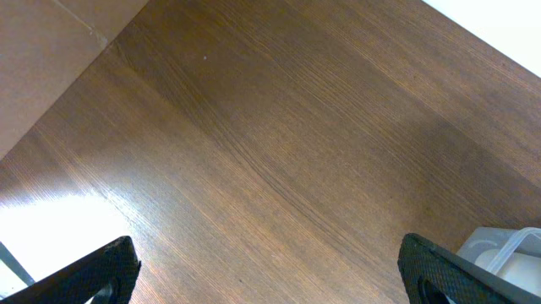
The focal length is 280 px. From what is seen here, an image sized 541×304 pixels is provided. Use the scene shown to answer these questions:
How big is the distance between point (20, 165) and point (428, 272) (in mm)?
659

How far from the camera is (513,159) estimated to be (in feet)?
1.391

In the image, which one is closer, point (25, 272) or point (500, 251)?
point (500, 251)

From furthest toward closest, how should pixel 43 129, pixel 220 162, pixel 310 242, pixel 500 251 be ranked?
1. pixel 43 129
2. pixel 220 162
3. pixel 310 242
4. pixel 500 251

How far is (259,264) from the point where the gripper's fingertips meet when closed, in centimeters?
37.1

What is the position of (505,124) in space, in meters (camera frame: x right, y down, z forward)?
(0.372, -0.045, 0.433)

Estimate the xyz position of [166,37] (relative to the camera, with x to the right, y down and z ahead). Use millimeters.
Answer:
(-197, -215, 509)

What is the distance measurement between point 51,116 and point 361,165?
1.861ft

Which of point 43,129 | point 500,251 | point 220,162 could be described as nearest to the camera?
point 500,251

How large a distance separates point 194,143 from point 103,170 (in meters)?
0.172

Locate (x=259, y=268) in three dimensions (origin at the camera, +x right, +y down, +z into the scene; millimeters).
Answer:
(-18, 185, 435)

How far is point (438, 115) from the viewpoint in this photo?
44.4 centimetres

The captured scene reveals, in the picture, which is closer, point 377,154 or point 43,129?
point 377,154

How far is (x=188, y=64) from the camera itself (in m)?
0.497

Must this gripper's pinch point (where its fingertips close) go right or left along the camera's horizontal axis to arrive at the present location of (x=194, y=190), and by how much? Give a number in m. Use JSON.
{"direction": "left", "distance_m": 0.128}

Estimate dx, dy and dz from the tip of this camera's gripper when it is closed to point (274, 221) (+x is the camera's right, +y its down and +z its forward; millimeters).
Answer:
(5, 78, 348)

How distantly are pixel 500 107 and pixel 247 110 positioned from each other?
1.350ft

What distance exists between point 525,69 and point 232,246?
55.5 centimetres

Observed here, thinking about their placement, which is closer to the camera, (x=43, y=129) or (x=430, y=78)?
(x=430, y=78)

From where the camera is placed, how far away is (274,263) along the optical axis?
1.426 ft

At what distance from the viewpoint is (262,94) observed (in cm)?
47.6

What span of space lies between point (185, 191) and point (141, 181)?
0.268ft

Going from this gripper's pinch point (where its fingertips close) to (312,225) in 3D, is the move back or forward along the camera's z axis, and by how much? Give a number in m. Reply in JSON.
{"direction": "forward", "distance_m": 0.342}

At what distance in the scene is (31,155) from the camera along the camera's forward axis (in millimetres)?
500

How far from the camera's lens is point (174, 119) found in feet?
1.589

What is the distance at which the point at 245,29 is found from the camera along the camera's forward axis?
49.7 centimetres

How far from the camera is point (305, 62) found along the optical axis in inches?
18.81
